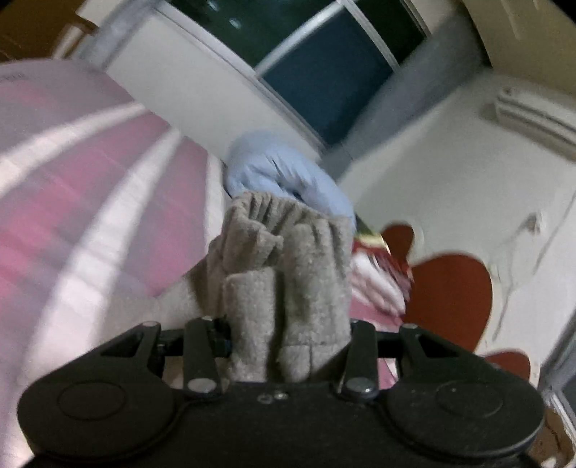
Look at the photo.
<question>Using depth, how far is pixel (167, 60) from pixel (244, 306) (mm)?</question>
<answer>Approx. 1667 mm.</answer>
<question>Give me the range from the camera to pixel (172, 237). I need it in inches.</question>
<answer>Approx. 18 in.</answer>
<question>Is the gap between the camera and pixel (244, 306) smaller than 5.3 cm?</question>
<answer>No.</answer>
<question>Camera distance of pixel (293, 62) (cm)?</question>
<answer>Approx. 152 cm.</answer>
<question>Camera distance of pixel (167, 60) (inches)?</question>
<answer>Approx. 48 in.</answer>
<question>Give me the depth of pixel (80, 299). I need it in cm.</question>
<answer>Approx. 22 cm.</answer>
